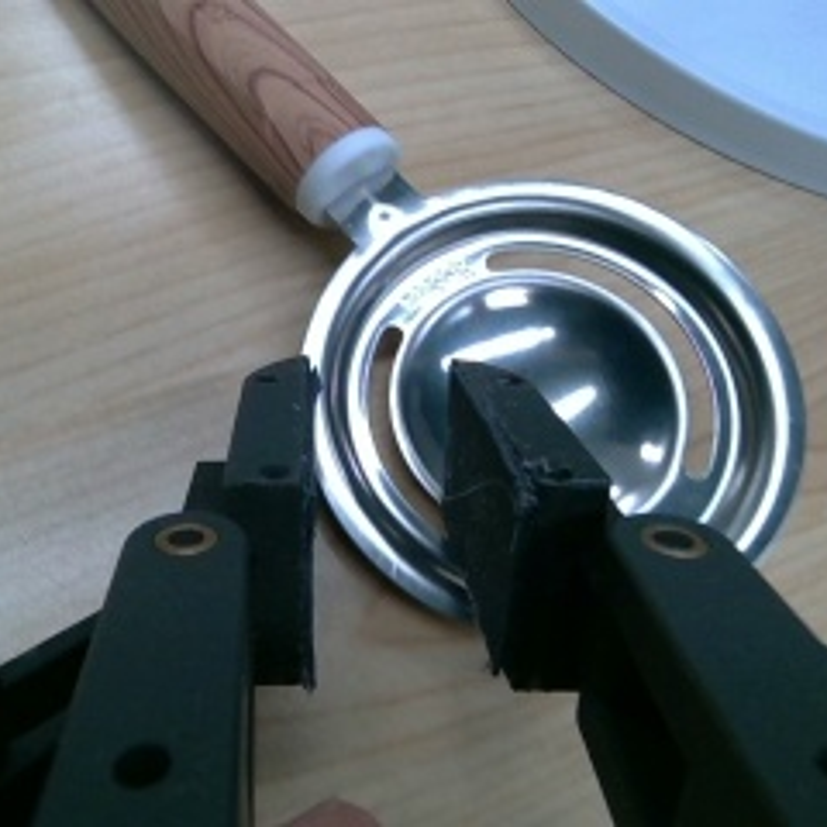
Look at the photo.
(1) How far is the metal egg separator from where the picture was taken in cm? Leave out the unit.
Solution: 12.9
